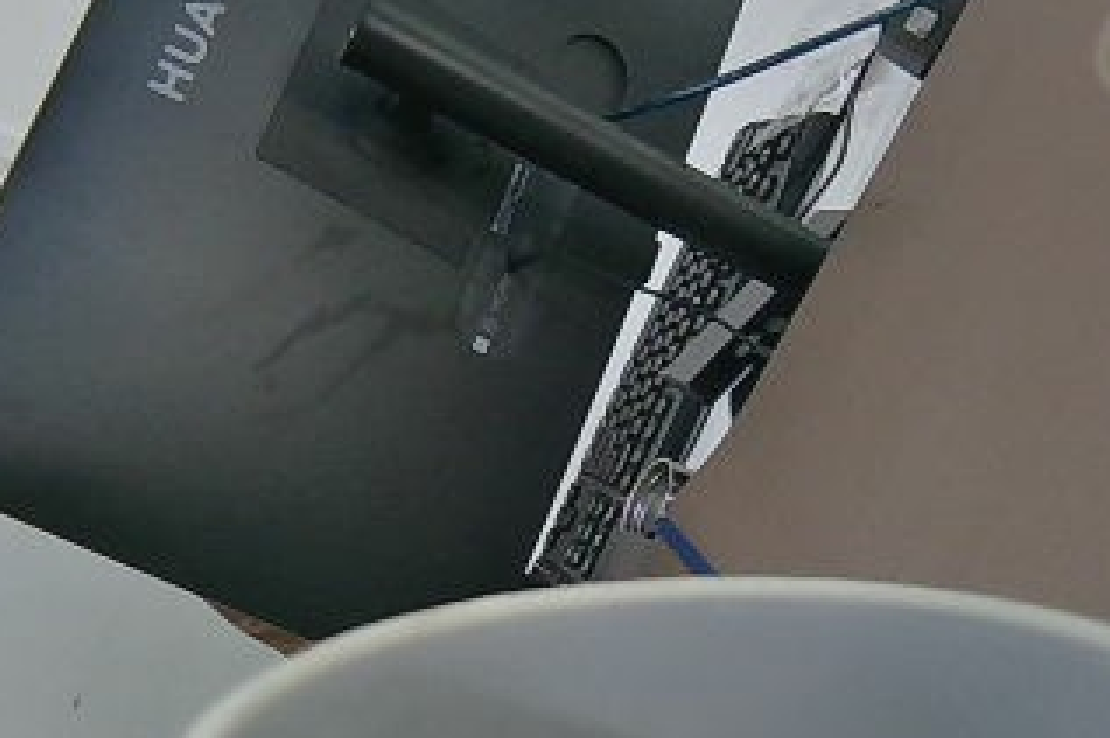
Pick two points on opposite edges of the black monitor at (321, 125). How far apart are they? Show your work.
True span ≈ 31.4 cm
Edge pixels: (86, 24), (646, 265)
Span in pixels = √((646 - 86)² + (265 - 24)²) = 610 px
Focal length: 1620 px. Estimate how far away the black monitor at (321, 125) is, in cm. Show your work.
Depth = focal length · true span / span in pixels = 1620 · 31.4 / 610 = 83.4 cm
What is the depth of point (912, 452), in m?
0.62
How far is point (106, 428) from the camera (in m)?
0.78
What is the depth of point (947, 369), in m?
0.62
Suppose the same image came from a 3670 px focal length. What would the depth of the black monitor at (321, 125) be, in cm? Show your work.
Depth = focal length · true span / span in pixels = 3670 · 31.4 / 610 = 188.9 cm
